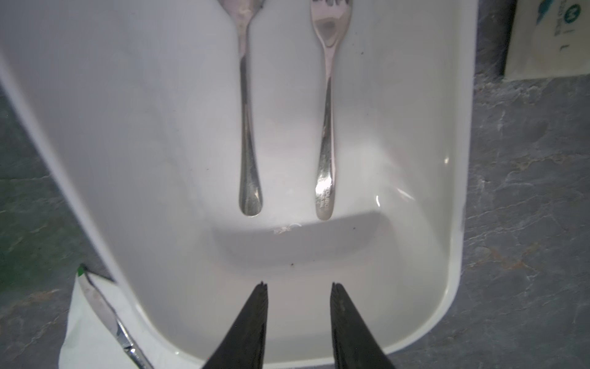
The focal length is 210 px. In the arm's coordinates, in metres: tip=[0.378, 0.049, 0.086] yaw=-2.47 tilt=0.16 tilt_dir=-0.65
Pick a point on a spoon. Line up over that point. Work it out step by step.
Spoon: pixel (247, 128)
Going straight down, the gripper lands at: (299, 218)
Gap right in the picture ≈ -0.034 m
Gap up in the picture ≈ 0.064 m
Picture right, in the arm's axes = (cos(yaw), sin(yaw)) = (cos(-2.47), sin(-2.47)) = (-0.783, -0.622)
Picture up, in the arm's axes = (-sin(yaw), cos(yaw)) = (0.622, -0.783)
Move = gap right · picture right + gap up · picture up = -0.034 · (-0.783, -0.622) + 0.064 · (0.622, -0.783) = (0.066, -0.029) m
Goal = tip + move = (0.378, 0.049) + (0.066, -0.029) = (0.444, 0.020) m
Distance to move = √(0.066² + (-0.029)²) = 0.072 m
Lined up already (within 0.02 m)? 0.072 ≥ 0.02, so no
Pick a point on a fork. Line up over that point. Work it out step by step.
Fork: pixel (326, 128)
Going straight down, the gripper lands at: (299, 218)
Gap right in the picture ≈ 0.018 m
Gap up in the picture ≈ 0.065 m
Picture right, in the arm's axes = (cos(yaw), sin(yaw)) = (cos(-2.47), sin(-2.47)) = (-0.783, -0.622)
Picture up, in the arm's axes = (-sin(yaw), cos(yaw)) = (0.622, -0.783)
Move = gap right · picture right + gap up · picture up = 0.018 · (-0.783, -0.622) + 0.065 · (0.622, -0.783) = (0.026, -0.062) m
Goal = tip + move = (0.378, 0.049) + (0.026, -0.062) = (0.404, -0.013) m
Distance to move = √(0.026² + (-0.062)²) = 0.067 m
Lined up already (within 0.02 m)? 0.067 ≥ 0.02, so no
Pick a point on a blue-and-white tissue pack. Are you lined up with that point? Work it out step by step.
Blue-and-white tissue pack: pixel (542, 31)
Going straight down, the gripper lands at: (299, 218)
Gap right in the picture ≈ 0.118 m
Gap up in the picture ≈ 0.110 m
Picture right, in the arm's axes = (cos(yaw), sin(yaw)) = (cos(-2.47), sin(-2.47)) = (-0.783, -0.622)
Picture up, in the arm's axes = (-sin(yaw), cos(yaw)) = (0.622, -0.783)
Move = gap right · picture right + gap up · picture up = 0.118 · (-0.783, -0.622) + 0.110 · (0.622, -0.783) = (-0.024, -0.160) m
Goal = tip + move = (0.378, 0.049) + (-0.024, -0.160) = (0.354, -0.111) m
Distance to move = √((-0.024)² + (-0.160)²) = 0.162 m
Lined up (within 0.02 m)? 0.162 ≥ 0.02, so no
